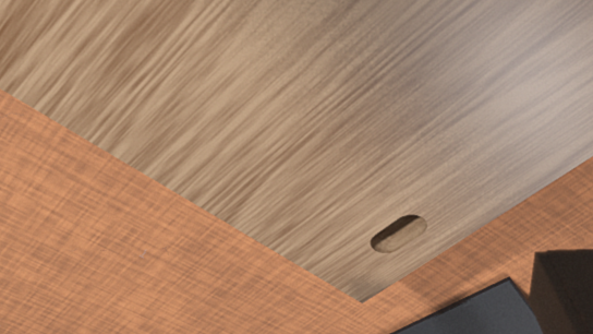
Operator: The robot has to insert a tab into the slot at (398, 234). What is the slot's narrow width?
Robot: 12 millimeters
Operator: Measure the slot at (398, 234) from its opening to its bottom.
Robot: 11 millimeters
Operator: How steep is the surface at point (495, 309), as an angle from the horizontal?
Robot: 22 deg
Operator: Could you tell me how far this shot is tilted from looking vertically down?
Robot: 43 deg
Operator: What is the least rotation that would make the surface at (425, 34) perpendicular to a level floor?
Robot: 90 deg
